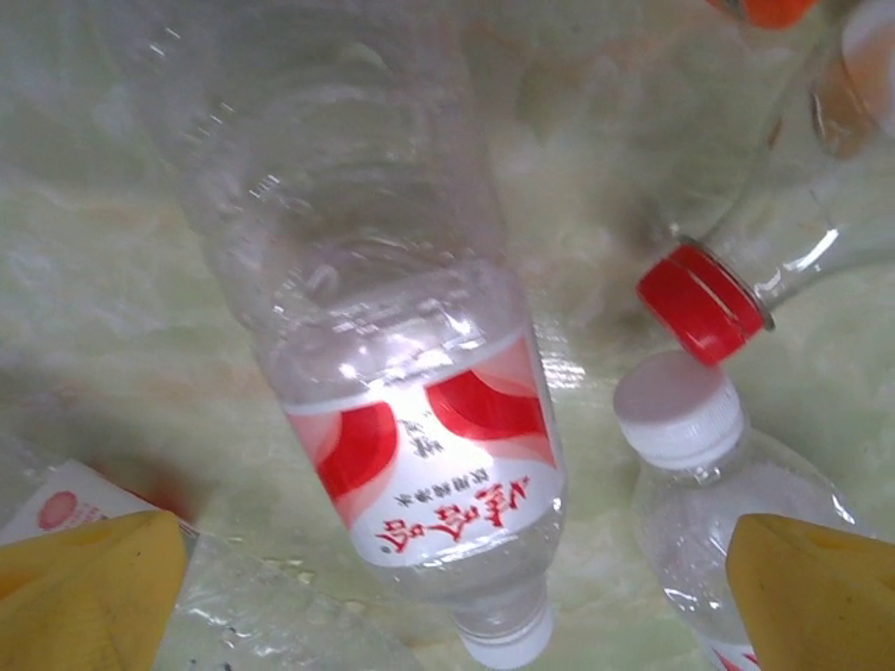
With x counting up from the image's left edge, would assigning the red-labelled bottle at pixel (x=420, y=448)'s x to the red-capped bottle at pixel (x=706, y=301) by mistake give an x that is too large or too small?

too small

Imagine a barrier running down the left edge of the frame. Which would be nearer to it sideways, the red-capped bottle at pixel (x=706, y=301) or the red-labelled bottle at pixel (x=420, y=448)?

the red-labelled bottle

